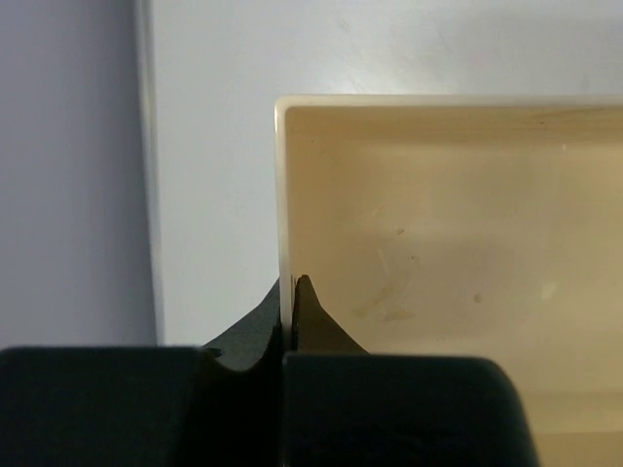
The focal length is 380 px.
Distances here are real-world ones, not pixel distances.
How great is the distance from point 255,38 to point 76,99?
0.490 ft

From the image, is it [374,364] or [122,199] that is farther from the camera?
[122,199]

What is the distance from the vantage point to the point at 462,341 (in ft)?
0.560

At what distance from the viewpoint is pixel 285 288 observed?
0.121 meters

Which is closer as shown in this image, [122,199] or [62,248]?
[62,248]

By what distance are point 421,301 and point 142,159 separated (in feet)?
0.913

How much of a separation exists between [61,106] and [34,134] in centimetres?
3.1

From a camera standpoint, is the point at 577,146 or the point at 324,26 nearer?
the point at 577,146

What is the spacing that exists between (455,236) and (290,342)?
10.4cm

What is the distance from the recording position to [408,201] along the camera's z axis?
16.2cm

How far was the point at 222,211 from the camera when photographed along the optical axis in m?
0.311

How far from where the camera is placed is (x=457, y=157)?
0.160 meters

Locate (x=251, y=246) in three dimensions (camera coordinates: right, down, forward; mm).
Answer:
(-48, 9, 311)

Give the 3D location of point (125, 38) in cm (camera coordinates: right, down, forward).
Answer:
(-15.6, -16.6, 31.7)

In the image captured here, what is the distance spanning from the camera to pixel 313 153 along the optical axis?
159mm

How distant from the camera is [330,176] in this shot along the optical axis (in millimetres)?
160

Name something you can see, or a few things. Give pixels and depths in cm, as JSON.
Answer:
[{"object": "pale tray", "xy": [448, 244], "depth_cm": 16.4}]

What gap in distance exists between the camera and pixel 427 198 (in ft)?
0.531
